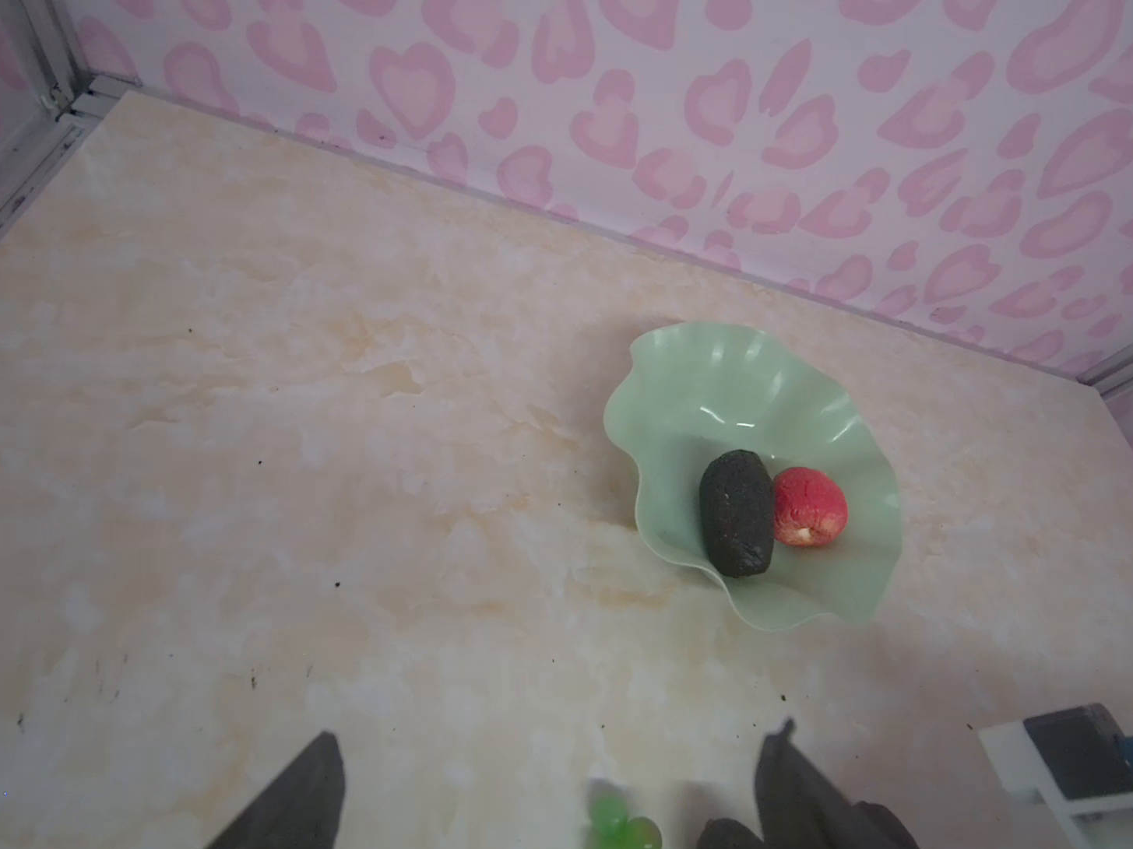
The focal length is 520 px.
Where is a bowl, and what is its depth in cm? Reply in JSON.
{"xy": [717, 391], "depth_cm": 42.9}
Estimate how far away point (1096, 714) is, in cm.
22.9
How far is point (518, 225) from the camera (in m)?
0.50
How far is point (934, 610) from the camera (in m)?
0.42
